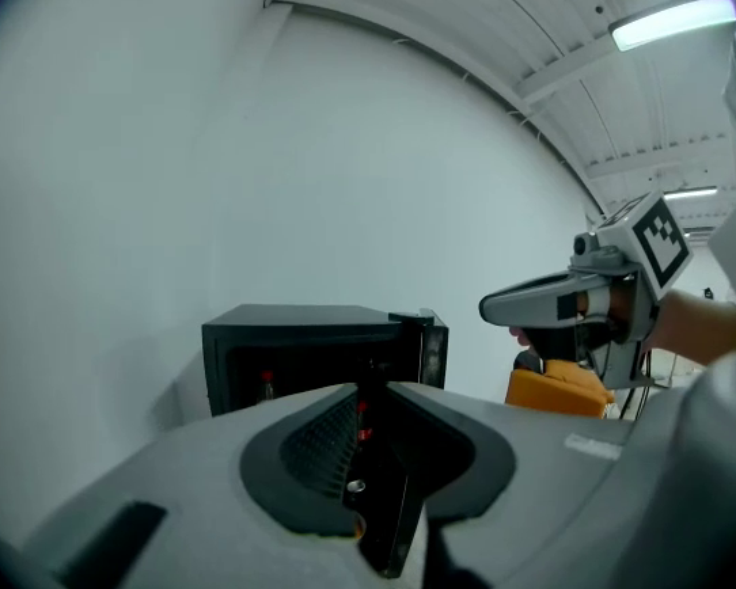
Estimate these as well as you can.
[request] Find the depth of the cabinet at (284, 337). (in cm) No need to be exact.
[reply] 29 centimetres.
